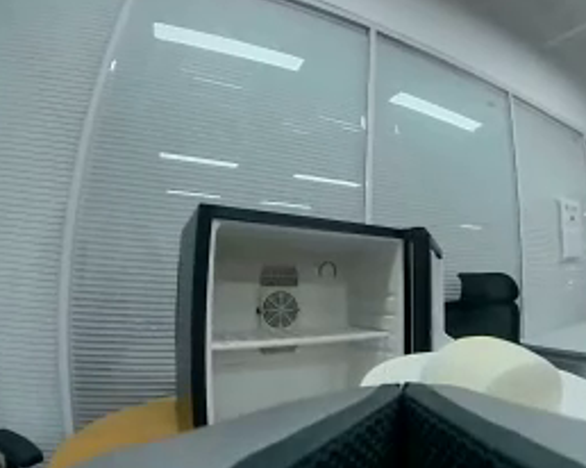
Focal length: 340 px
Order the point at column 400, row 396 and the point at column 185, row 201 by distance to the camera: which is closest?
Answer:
the point at column 400, row 396
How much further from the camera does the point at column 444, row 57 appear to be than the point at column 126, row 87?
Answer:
480 millimeters
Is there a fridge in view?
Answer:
yes
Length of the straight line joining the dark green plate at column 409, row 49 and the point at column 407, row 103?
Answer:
I can't see the dark green plate here.
